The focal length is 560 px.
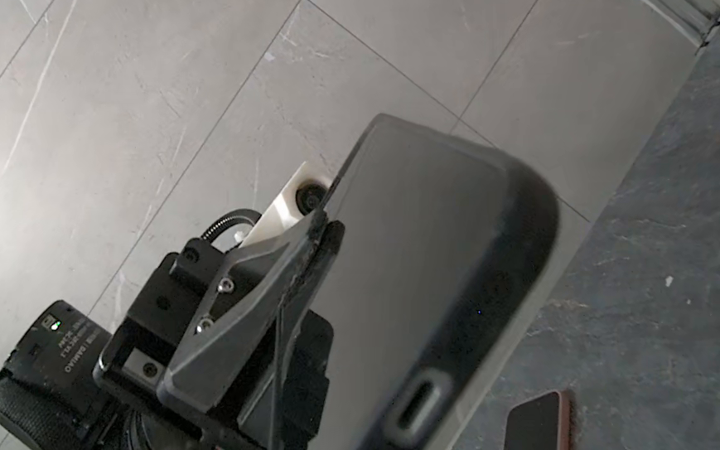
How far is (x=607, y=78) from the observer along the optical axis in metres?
0.770

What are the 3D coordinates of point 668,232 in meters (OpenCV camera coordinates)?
(0.288, 0.002, 0.577)

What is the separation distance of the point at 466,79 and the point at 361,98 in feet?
0.460

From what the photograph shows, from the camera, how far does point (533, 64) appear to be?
750mm

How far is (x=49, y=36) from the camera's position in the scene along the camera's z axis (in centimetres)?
63.0

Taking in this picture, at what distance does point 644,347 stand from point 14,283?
2.221 ft

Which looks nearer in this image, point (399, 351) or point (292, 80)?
point (399, 351)

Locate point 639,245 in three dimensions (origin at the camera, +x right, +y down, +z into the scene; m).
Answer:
(0.272, 0.015, 0.601)

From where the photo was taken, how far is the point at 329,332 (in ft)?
0.433

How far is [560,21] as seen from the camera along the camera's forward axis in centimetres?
75.2

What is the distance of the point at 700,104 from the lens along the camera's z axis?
64.3 centimetres

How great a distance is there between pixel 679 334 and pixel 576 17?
0.425 meters

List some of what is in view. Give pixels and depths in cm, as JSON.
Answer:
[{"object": "charging-port cut-out", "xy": [417, 404], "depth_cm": 8.4}]

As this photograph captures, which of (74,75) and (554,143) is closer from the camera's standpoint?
(74,75)

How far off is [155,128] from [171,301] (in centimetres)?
48.9

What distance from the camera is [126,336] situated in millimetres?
223

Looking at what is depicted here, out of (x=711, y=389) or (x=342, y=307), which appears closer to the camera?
(x=342, y=307)

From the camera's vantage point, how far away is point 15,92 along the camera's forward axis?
0.629m
